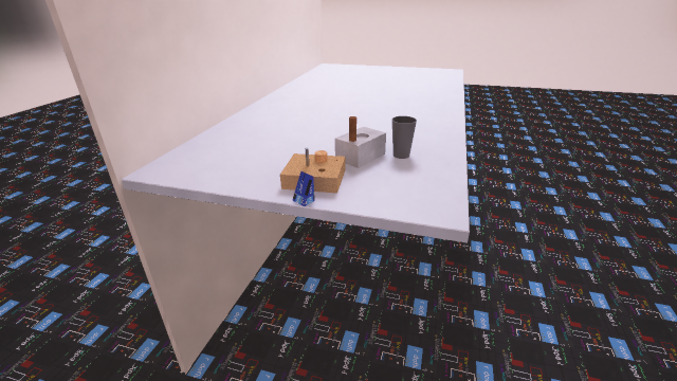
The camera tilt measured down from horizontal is 30°.
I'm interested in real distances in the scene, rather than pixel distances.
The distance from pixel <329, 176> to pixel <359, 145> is 6 inches.
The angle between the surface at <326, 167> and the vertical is 89°.
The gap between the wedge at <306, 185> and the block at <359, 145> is 8 inches.
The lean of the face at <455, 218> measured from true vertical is 90°.
